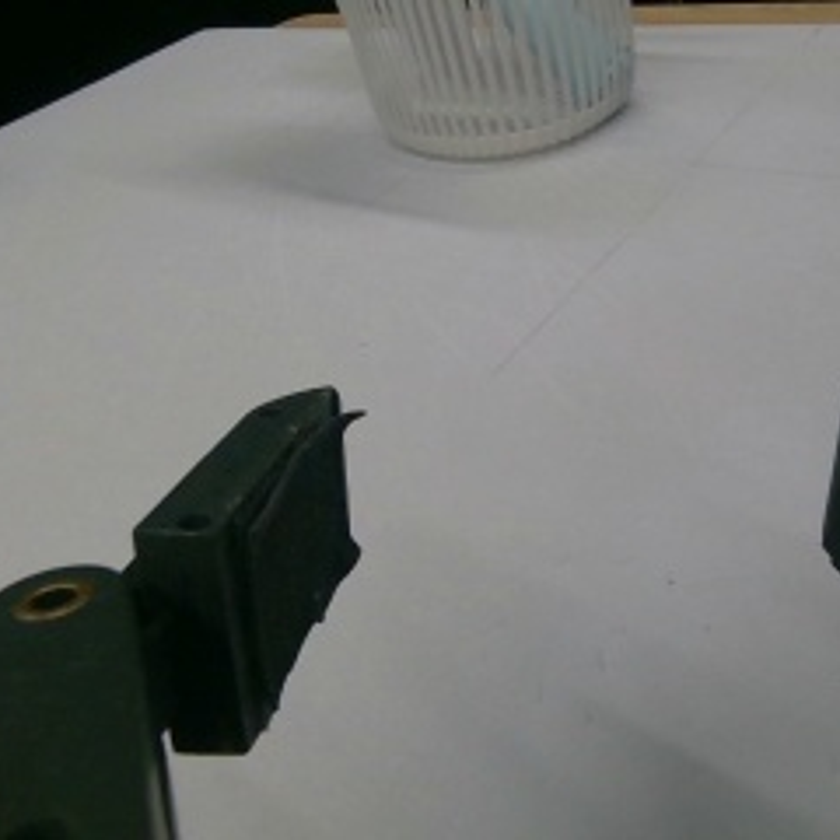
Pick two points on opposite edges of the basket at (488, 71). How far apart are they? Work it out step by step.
Real size ≈ 11.6 cm
Edge pixels: (365, 80), (631, 80)
Size in the image = 631 - 365 = 266 px
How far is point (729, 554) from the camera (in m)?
0.157
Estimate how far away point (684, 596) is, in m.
0.152
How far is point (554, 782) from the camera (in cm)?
13.1
